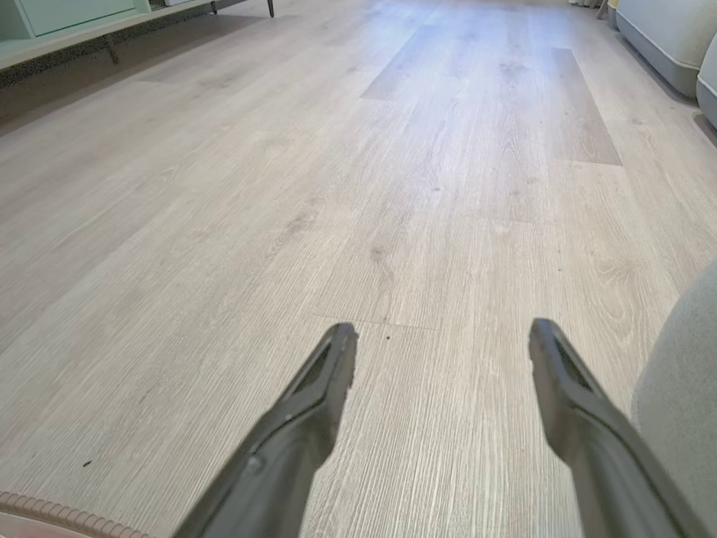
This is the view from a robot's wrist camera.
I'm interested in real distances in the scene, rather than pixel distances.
point-to-point distance the point at <191, 305>–the point at <655, 31> ... 72 inches.
viewer distance to the point at <530, 174> ... 38 inches.
farther target (the point at <522, 501>, the point at <655, 31>) ... The point at <655, 31>.
camera-to-point at <191, 305> distance ... 27 inches.
the point at <389, 167> / the point at <412, 3> distance ... 90 inches.
